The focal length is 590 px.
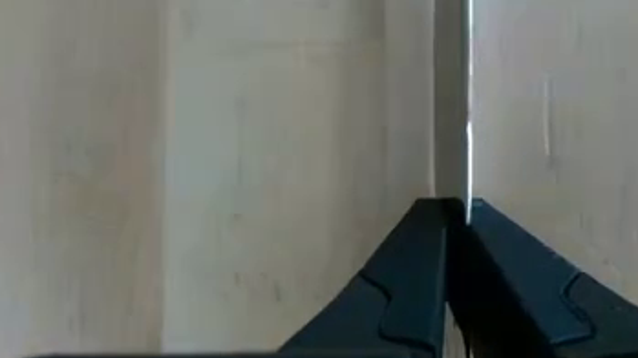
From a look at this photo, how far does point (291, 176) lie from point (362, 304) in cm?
3.8

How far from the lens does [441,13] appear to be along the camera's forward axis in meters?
0.095

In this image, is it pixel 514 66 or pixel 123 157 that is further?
pixel 123 157

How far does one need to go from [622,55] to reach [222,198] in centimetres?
7.0

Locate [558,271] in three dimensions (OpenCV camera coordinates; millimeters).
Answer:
(31, 12, 74)

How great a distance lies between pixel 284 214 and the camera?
0.103 metres

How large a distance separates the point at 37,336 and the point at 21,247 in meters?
0.017

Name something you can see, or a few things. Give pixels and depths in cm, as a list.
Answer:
- flat metal blade (457, 22): 9.4 cm

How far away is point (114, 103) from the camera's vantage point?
4.50 inches

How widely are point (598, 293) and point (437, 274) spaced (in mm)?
20

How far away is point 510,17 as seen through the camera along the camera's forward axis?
9.2cm

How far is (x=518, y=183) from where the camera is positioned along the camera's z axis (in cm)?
9.2

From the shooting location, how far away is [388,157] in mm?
97

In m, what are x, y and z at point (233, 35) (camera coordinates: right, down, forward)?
(-0.015, -0.025, 0.105)

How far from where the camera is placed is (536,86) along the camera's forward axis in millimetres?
91

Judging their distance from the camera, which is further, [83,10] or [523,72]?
[83,10]

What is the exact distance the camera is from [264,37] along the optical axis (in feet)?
0.340
